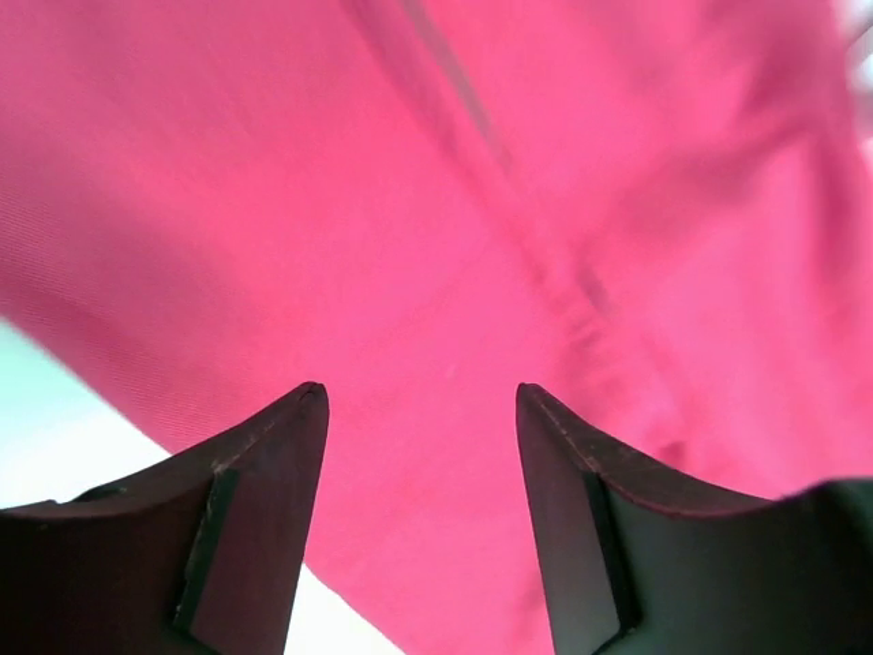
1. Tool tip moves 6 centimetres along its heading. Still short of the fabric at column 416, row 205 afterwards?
yep
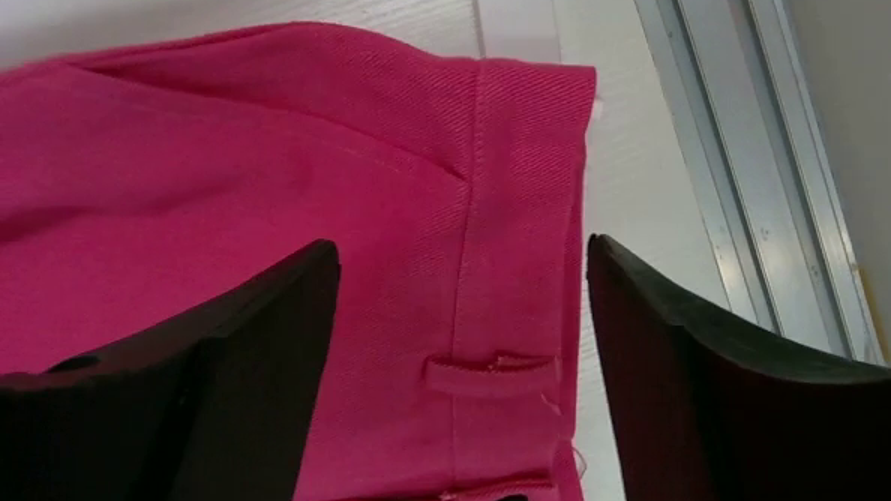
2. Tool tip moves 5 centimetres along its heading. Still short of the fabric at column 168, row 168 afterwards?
yep
